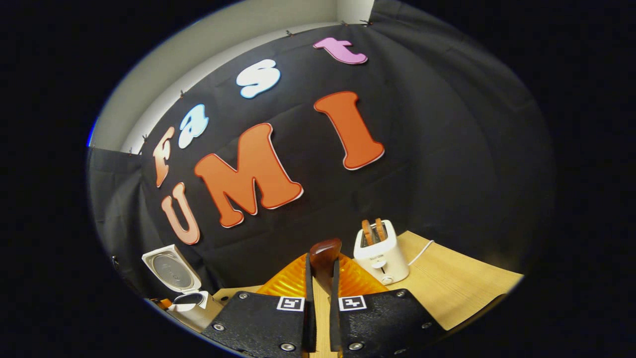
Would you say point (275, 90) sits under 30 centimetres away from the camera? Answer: no
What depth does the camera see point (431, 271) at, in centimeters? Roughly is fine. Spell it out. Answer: thirty centimetres
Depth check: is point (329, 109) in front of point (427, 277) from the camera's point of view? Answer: no
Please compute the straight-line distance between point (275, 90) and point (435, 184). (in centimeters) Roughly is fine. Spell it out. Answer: seventy-four centimetres
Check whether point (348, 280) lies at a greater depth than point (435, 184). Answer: no
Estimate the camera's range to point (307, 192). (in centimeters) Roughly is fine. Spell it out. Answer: fifty-two centimetres
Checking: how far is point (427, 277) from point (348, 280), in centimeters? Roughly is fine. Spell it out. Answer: forty-one centimetres
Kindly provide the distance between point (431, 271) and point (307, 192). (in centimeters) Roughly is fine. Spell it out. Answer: forty-nine centimetres
